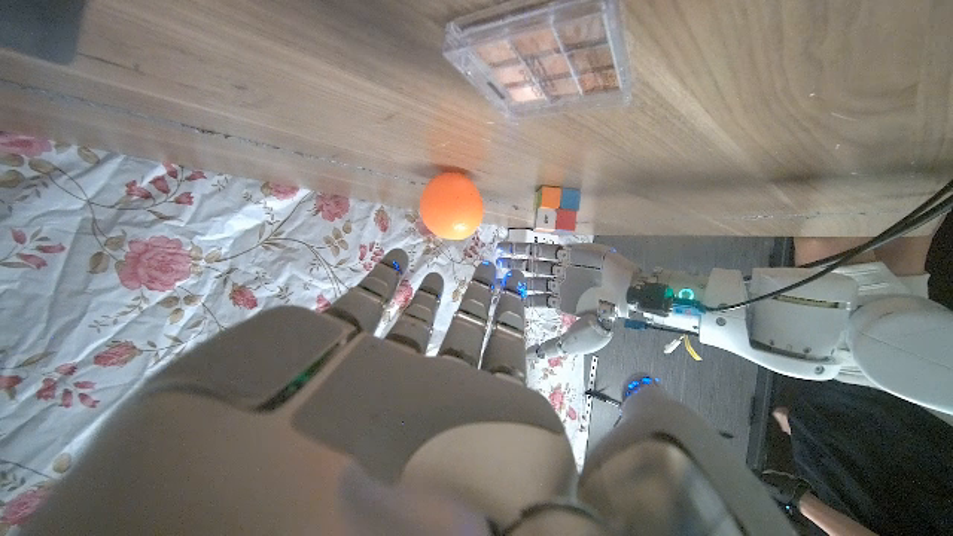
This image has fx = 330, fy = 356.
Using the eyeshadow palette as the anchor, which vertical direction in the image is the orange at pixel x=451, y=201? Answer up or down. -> down
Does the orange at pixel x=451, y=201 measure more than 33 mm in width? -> yes
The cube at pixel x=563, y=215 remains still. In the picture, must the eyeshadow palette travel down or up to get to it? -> down
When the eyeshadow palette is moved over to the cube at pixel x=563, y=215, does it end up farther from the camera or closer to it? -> farther
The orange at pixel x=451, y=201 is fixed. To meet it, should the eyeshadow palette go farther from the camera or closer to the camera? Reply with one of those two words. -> farther
